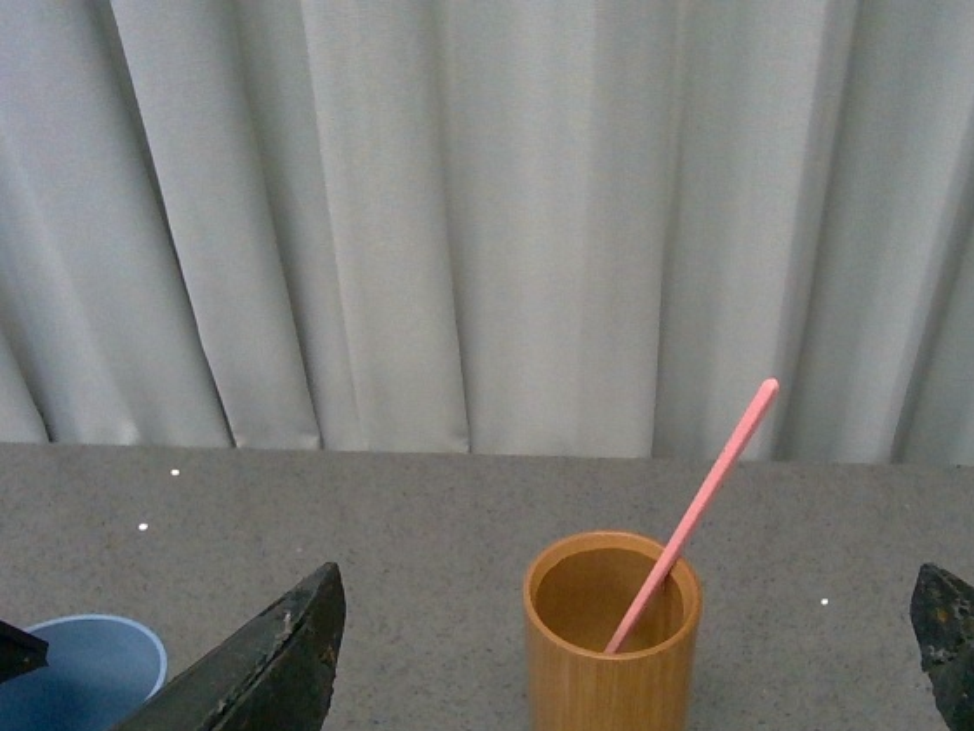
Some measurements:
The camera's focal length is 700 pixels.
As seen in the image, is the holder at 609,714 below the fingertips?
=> yes
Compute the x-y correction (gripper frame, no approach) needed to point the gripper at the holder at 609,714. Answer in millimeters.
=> right 14 mm and down 188 mm
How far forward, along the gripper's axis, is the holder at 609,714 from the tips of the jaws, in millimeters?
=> around 121 mm
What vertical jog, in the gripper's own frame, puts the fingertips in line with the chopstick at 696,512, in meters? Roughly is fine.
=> down 0.13 m
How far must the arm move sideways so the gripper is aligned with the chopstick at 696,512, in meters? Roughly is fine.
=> right 0.06 m
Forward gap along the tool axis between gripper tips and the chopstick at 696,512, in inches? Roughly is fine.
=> around 7 in
